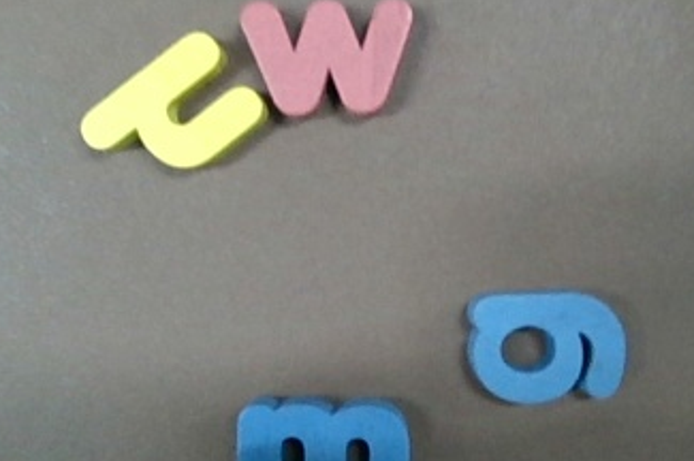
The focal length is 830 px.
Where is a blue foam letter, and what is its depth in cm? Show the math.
Pixel: (584, 331)
Opposite edges: (468, 348), (624, 348)
Size in the image = 624 - 468 = 156 px
True size ≈ 3.3 cm
Depth = focal length × true size / size in the image = 830 × 3.3 / 156 = 17.6 cm
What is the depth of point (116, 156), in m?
0.179
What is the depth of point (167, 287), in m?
0.180
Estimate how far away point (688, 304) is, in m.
0.185
